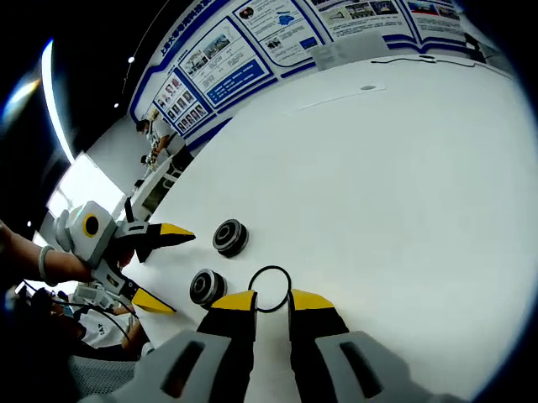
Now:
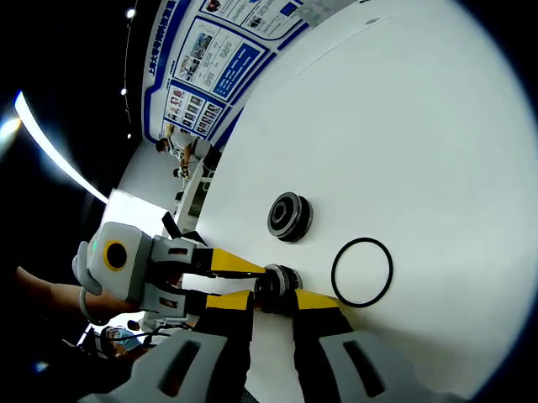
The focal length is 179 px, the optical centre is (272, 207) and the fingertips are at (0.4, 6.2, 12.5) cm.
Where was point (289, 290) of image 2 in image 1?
[216, 294]
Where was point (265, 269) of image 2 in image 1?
[202, 271]
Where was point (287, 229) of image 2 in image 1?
[226, 246]
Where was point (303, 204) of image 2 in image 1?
[242, 231]
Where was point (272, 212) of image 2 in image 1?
[218, 231]
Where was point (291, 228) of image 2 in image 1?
[229, 246]
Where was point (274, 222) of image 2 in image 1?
[218, 239]
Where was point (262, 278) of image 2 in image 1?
[198, 279]
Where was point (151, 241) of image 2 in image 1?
[116, 225]
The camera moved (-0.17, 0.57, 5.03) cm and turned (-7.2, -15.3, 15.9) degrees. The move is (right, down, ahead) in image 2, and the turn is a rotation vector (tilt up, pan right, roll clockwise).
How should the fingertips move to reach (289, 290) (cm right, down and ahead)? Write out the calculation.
Same point in image 1: (216, 294)
Lens distortion: too large to triangulate
Estimated depth ≈ 12.1 cm
Right of the camera ≈ 1.3 cm
Down from the camera ≈ 6.1 cm
Offset = (right, down, depth) - fingertips = (1.3, 6.1, 12.1) - (0.4, 6.2, 12.5) = (0.9, -0.1, -0.4) cm
Between the fingers? yes
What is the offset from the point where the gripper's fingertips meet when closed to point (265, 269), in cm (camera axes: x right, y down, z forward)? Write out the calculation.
Same point in image 1: (202, 271)
Lens distortion: too large to triangulate
Estimated depth ≈ 14.2 cm
Right of the camera ≈ -0.6 cm
Down from the camera ≈ 5.1 cm
Offset = (right, down, depth) - fingertips = (-0.6, 5.1, 14.2) - (0.4, 6.2, 12.5) = (-1.0, -1.1, 1.7) cm
Between the fingers? no
